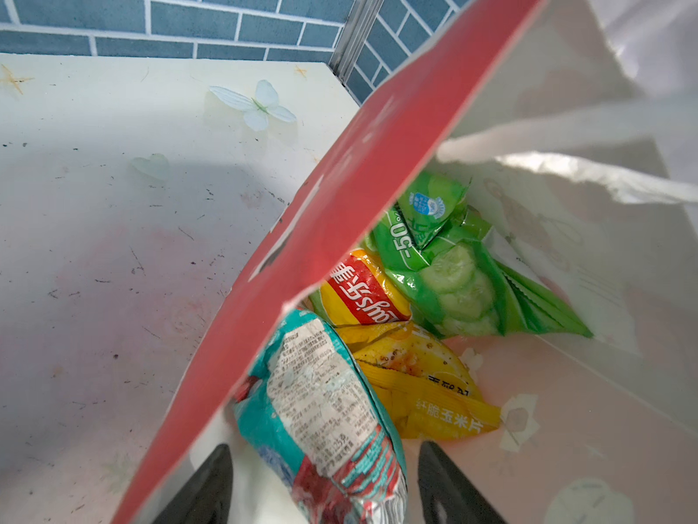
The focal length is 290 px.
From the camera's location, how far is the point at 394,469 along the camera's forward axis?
4.19 inches

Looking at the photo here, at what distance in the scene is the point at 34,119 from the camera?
254mm

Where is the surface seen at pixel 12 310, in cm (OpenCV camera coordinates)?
(-23.5, 3.0, 18.3)

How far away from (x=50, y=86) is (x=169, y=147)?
4.46 inches

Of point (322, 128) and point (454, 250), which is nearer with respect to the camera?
point (454, 250)

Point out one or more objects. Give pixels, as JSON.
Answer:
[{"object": "teal packet", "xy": [315, 394]}]

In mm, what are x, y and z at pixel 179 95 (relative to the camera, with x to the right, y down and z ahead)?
(-207, -186, 353)

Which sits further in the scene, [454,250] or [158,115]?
[158,115]

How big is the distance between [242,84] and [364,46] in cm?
28.5

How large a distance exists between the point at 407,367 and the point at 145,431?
0.622ft

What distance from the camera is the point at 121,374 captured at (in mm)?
196

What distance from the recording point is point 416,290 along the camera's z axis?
22.3 cm

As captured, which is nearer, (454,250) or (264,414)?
(264,414)

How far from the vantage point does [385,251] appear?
0.22 meters

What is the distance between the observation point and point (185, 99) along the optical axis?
1.165 feet

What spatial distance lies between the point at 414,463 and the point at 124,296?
0.822 ft

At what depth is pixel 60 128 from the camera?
26.2 cm

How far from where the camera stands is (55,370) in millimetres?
179
